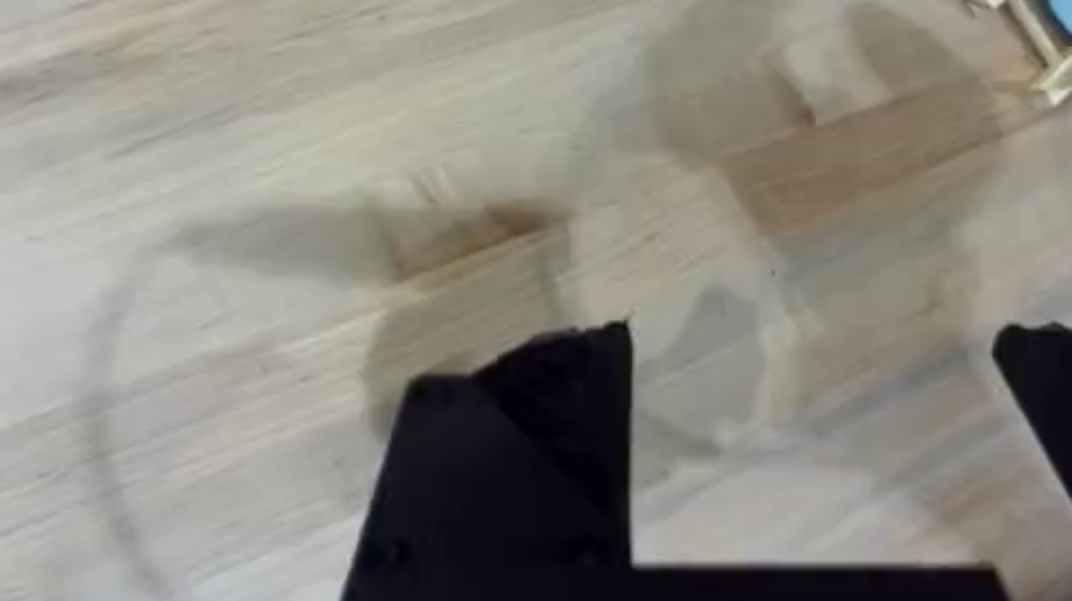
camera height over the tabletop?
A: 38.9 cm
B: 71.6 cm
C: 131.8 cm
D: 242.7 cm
A: 38.9 cm
